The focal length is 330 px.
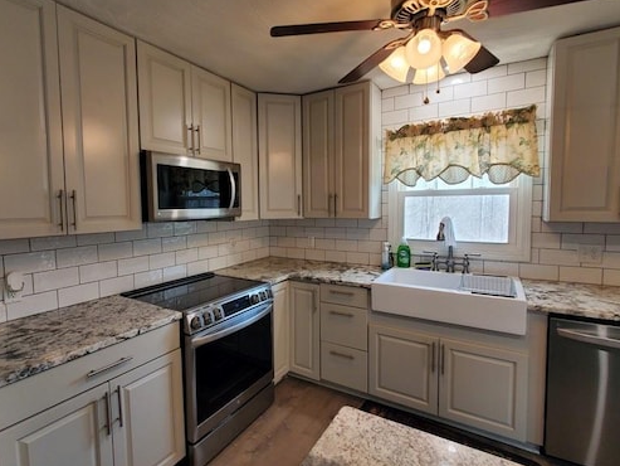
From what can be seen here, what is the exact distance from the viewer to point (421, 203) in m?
2.68

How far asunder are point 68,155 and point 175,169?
1.75ft

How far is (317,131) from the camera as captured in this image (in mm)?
2716

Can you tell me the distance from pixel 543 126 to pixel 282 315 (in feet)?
7.30

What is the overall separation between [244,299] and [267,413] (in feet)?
2.88

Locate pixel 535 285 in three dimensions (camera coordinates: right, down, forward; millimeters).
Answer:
(1445, 334, 2177)

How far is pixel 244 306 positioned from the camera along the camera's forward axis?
6.57 feet

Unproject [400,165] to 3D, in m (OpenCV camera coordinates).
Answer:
(0.71, -0.54, 2.63)

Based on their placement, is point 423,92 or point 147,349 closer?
point 147,349

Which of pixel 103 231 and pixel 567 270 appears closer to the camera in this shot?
pixel 103 231

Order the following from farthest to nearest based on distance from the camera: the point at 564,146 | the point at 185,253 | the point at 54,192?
1. the point at 185,253
2. the point at 564,146
3. the point at 54,192

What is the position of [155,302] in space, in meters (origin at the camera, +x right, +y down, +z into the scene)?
(-0.88, 0.39, 1.83)

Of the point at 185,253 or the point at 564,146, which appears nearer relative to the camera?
the point at 564,146

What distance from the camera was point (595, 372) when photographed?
171 centimetres

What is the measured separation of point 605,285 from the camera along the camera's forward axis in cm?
215

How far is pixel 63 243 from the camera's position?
1704 mm

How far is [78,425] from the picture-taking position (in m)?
1.29

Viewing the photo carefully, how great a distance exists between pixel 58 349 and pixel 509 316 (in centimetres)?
214

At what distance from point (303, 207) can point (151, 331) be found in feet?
5.32

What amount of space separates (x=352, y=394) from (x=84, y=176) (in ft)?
7.34

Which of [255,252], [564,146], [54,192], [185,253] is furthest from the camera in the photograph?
[255,252]

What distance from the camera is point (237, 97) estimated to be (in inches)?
96.4

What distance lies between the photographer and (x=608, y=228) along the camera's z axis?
212cm
